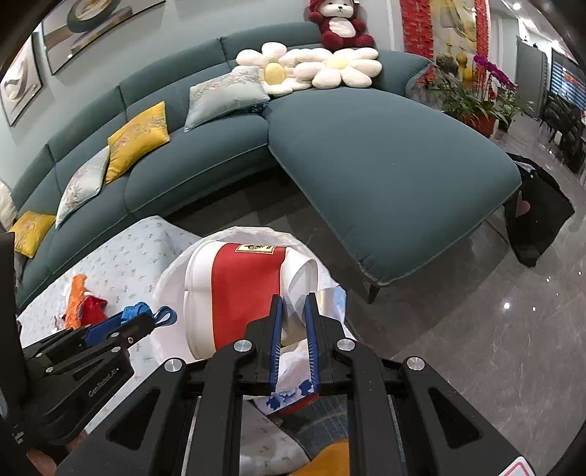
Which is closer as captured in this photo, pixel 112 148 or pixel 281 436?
pixel 281 436

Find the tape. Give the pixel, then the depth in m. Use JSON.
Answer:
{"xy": [139, 311], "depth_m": 0.158}

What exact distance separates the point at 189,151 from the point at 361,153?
673 mm

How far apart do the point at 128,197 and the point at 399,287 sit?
113.0 cm

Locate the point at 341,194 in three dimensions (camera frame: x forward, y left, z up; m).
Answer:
(0.505, -0.107, 0.119)

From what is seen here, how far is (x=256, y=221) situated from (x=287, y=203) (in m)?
0.175

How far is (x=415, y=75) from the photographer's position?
835 millimetres

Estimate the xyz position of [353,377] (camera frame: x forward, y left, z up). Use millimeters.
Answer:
(61, -18, -41)

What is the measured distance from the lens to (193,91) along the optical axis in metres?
0.959

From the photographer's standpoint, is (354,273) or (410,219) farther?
(354,273)

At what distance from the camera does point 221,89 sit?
85.8cm

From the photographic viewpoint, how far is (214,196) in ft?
3.966

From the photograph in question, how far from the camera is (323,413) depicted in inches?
20.37

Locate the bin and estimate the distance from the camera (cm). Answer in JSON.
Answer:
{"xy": [172, 271], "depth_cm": 31.9}

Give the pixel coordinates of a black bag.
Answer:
(538, 212)

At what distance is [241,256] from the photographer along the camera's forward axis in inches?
5.54

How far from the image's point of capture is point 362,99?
2.651ft

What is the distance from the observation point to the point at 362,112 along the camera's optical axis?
2.308ft

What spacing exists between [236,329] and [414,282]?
758 mm

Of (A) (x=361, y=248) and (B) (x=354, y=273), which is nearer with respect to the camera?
(A) (x=361, y=248)
